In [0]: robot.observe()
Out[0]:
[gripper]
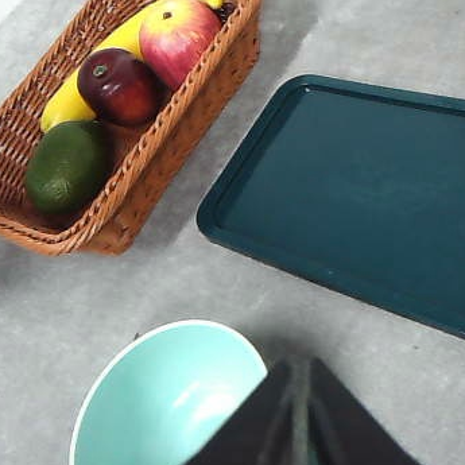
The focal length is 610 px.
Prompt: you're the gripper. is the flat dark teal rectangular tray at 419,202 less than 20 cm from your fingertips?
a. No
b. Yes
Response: a

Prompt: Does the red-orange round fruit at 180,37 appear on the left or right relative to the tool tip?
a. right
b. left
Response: b

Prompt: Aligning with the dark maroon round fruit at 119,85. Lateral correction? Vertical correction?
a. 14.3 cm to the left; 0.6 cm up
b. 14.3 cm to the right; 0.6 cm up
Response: a

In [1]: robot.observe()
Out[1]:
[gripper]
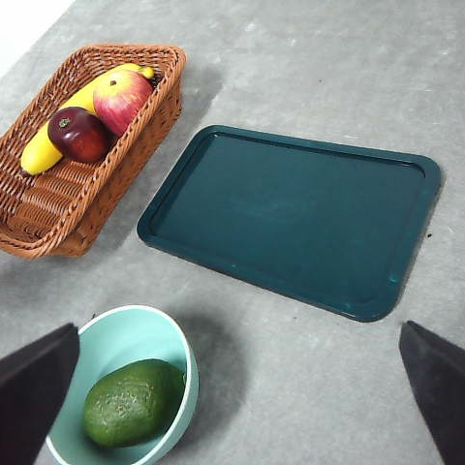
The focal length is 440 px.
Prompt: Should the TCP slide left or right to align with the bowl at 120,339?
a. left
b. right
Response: a

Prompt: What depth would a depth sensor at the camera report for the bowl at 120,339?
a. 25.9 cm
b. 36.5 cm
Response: b

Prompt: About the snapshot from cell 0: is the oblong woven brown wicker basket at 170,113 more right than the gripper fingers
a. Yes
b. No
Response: b

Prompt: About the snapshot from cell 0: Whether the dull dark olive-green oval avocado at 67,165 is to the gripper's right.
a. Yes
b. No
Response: b

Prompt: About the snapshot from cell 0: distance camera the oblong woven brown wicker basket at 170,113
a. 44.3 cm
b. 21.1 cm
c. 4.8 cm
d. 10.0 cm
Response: a

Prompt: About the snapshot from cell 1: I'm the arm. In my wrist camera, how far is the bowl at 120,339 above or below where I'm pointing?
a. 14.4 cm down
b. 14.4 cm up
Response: a

